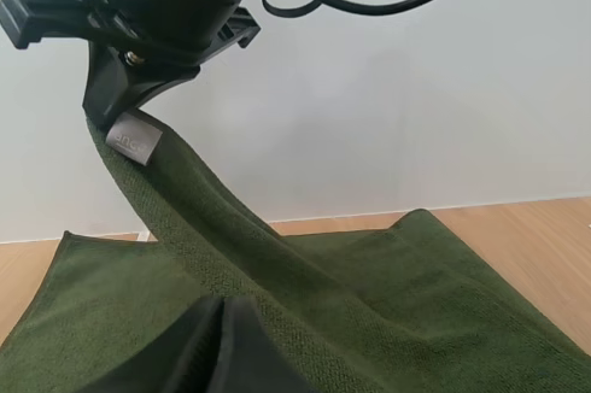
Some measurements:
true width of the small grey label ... 27 millimeters
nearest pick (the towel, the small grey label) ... The small grey label
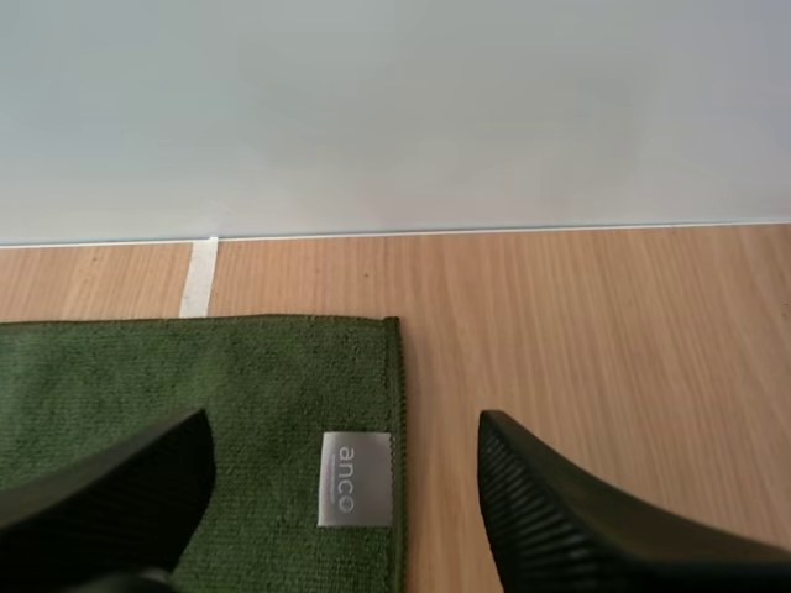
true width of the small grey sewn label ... 26 millimeters
